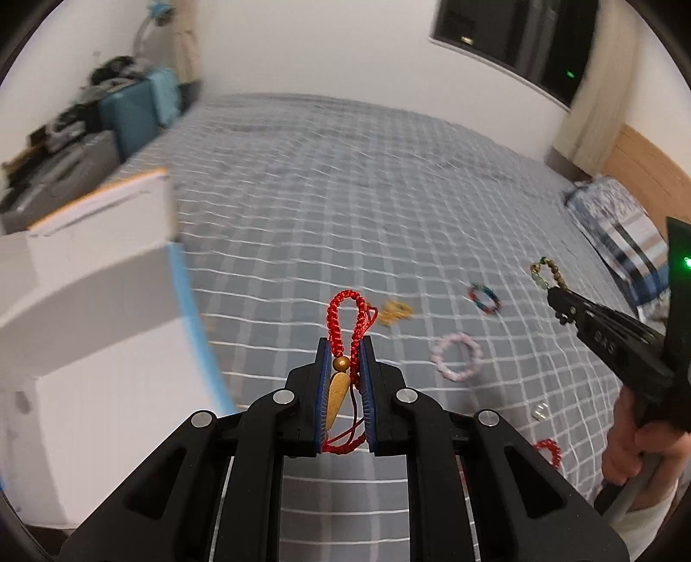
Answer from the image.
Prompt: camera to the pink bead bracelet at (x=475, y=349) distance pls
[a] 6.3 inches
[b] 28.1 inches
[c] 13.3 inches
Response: c

